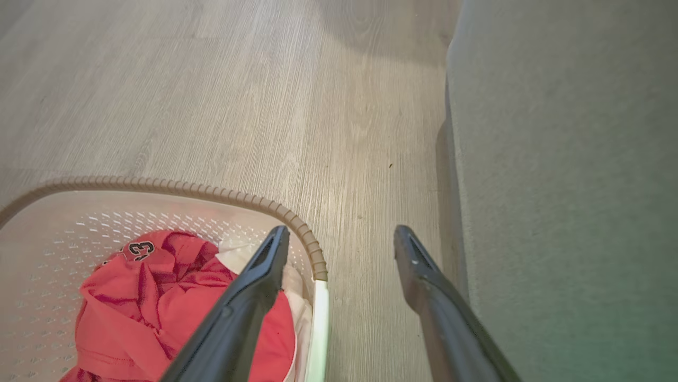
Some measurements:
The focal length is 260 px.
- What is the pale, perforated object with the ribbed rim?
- A laundry basket
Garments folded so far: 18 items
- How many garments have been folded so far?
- A total of 18 items have been folded so far.
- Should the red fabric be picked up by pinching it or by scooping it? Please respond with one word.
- Pinching
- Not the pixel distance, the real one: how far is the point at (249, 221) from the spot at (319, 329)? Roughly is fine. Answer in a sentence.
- As the crow flies, the point at (249, 221) to the spot at (319, 329) is 114 millimeters.
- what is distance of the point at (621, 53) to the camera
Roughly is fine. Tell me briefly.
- The depth of the point at (621, 53) is 105 millimeters.
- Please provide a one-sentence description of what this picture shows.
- A pale basket containing red and whitish fabric rests on a wood-look floor beside a large grey surface, with two dark gripper fingers in the foreground.
